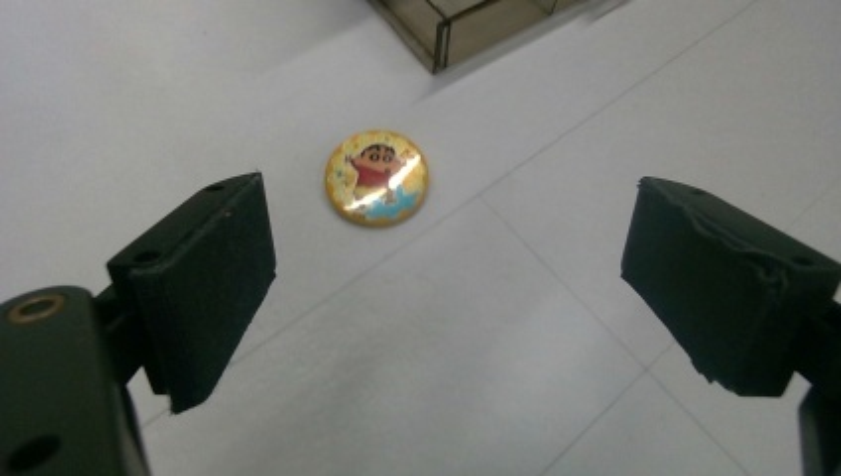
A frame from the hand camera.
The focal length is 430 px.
The round badge width? Report lengths in cm.

The round badge: about 4.2 cm.

